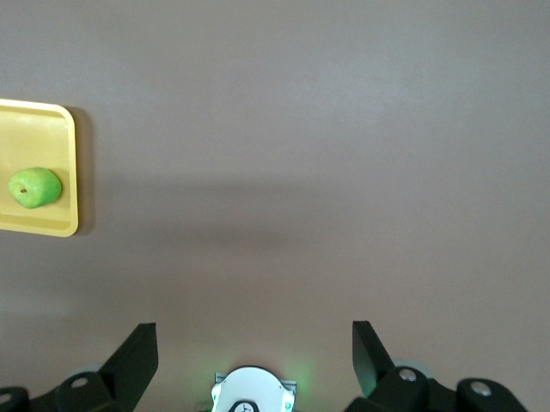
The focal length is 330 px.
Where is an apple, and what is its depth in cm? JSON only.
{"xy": [34, 186], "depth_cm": 61.8}
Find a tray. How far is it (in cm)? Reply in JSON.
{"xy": [38, 138], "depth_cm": 66.4}
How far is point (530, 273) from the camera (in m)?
0.641
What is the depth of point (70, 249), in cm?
72.3
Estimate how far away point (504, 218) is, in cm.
62.1
